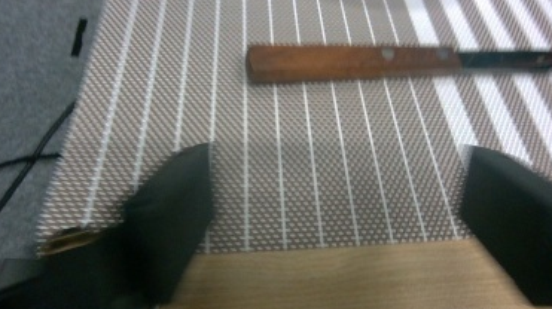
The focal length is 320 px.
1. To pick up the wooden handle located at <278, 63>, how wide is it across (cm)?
Approximately 1.4 cm
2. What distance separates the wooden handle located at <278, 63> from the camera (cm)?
Approximately 13.2 cm
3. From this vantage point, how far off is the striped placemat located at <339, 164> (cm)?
Approximately 12.7 cm
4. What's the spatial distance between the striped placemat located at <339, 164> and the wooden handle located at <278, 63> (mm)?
Approximately 48 mm
